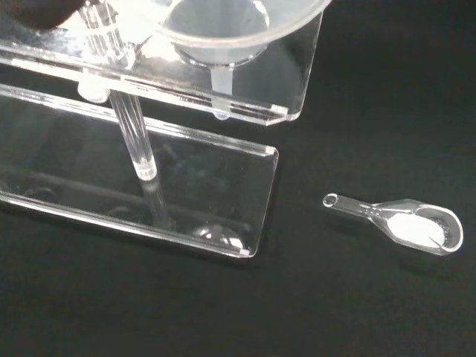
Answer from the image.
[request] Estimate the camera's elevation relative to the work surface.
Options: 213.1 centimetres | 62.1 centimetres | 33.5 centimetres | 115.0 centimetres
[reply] 33.5 centimetres
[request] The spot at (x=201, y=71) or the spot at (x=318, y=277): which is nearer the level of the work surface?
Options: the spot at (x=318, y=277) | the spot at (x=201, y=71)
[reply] the spot at (x=318, y=277)
